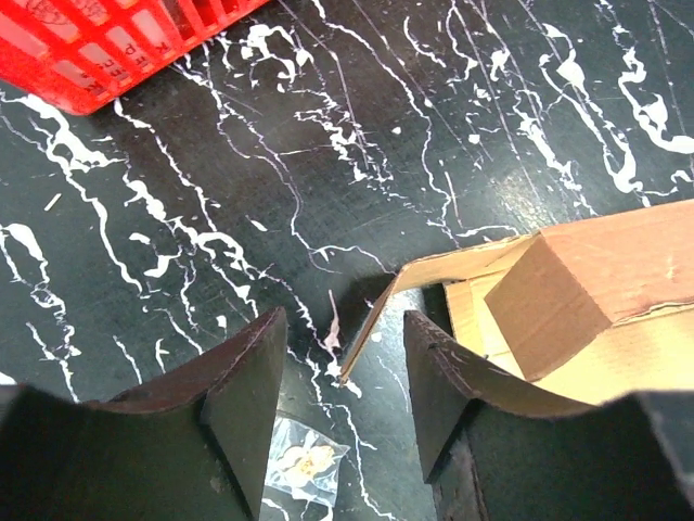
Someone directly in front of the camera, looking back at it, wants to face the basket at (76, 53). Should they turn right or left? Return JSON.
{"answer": "right"}
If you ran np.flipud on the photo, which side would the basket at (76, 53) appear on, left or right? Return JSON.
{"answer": "left"}
